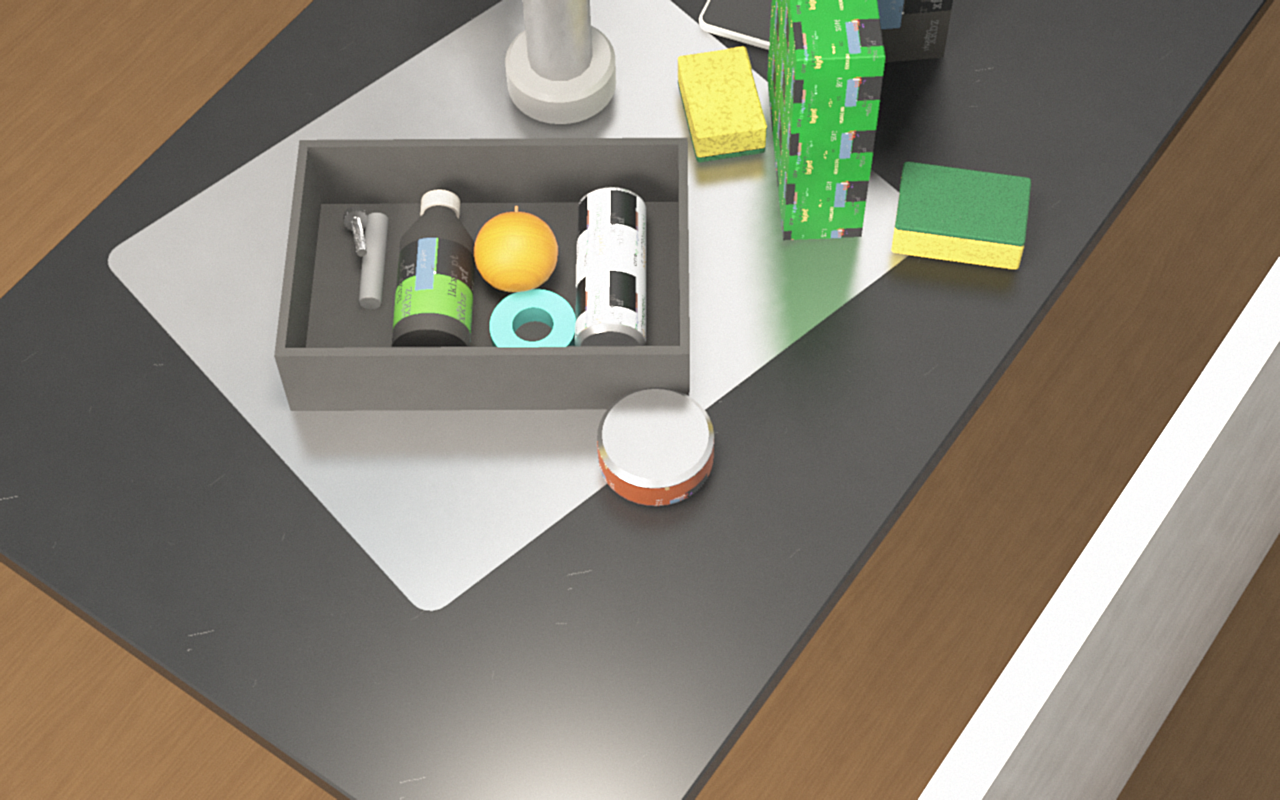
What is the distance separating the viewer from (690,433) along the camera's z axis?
149.2 centimetres

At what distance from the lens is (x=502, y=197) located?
1640 millimetres

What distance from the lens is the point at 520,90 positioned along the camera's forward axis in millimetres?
1672

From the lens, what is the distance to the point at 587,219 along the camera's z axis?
1.58 meters

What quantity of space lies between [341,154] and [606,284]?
23.8 centimetres

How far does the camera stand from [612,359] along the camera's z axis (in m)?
1.49

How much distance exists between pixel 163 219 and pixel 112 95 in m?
1.03

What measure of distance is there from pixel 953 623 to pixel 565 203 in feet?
2.58

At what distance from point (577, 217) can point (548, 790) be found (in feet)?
1.57

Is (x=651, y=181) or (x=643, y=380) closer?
(x=643, y=380)

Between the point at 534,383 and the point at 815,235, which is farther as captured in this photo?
the point at 815,235

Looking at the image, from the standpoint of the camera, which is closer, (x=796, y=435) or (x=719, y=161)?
(x=796, y=435)

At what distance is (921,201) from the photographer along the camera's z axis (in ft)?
5.25

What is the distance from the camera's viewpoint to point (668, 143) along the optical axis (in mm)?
1584

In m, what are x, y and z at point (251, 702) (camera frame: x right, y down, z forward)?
(-0.269, 0.209, 1.424)

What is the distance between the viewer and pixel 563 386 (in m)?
1.52

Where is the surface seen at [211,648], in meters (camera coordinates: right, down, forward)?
(-0.301, 0.175, 1.446)
